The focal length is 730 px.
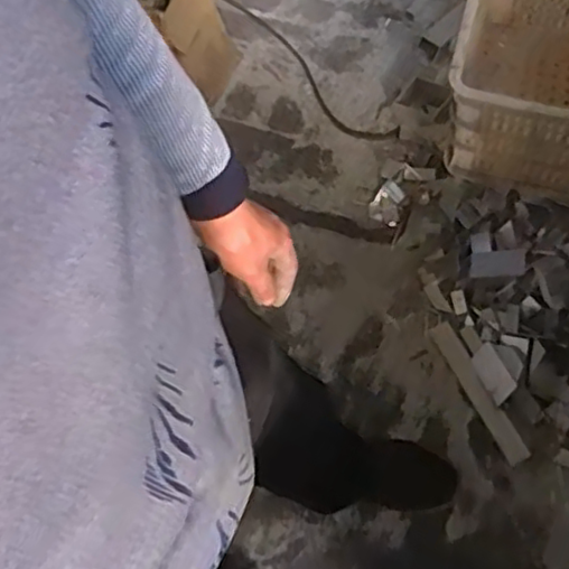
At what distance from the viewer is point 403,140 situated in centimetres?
147.6

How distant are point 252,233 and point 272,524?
2.523 feet

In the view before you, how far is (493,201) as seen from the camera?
1328 millimetres

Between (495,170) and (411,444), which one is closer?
(495,170)

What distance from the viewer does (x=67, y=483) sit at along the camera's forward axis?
0.27m

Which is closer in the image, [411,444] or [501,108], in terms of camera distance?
[501,108]

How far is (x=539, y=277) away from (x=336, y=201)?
449 millimetres

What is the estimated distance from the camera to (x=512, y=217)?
1.29 meters

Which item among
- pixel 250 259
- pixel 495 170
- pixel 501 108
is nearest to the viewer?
pixel 250 259

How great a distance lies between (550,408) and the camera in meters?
1.21

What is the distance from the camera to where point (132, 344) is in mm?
287

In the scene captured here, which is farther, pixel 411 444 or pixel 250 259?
pixel 411 444

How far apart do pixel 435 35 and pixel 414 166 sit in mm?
378

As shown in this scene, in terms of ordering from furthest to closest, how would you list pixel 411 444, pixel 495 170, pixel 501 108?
pixel 411 444, pixel 495 170, pixel 501 108

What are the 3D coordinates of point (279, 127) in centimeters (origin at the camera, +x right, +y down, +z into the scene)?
(-0.9, -33.9, 155.5)

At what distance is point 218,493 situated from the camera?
41.3 cm

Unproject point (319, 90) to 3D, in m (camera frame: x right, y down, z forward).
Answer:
(0.078, -0.427, 1.572)

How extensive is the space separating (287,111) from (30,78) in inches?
54.49

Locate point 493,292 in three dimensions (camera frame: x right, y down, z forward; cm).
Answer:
(37.1, 1.4, 127.9)

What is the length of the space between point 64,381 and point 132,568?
0.10 meters

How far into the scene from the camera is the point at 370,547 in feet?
4.00

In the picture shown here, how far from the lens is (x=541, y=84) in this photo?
120.0cm

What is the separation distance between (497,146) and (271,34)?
2.599 ft
